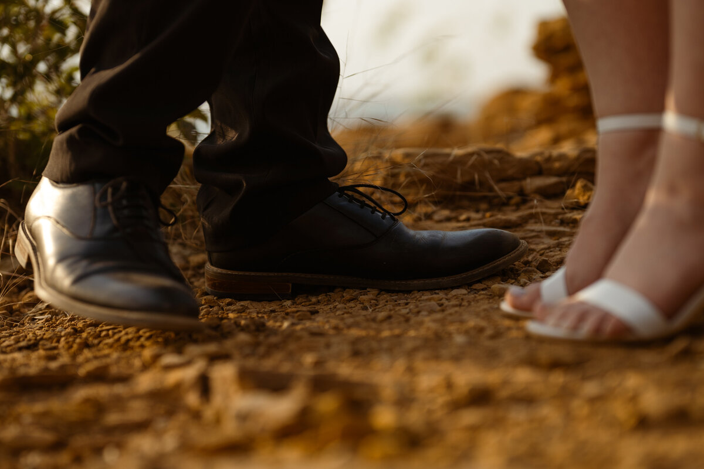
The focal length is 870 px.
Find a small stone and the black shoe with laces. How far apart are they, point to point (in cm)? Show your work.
Small stone: pixel (545, 186), depth: about 105.4 cm
Black shoe with laces: pixel (359, 251), depth: about 74.7 cm
Difference across the image: about 23.9 cm
Depth difference = 105.4 - 74.7 = 30.7 cm
Distance = sqrt(difference across the image^2 + depth difference^2) = sqrt(23.9^2 + 30.7^2) = 38.9 cm
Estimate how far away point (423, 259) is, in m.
0.746
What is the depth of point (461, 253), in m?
0.747
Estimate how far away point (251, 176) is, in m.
0.705
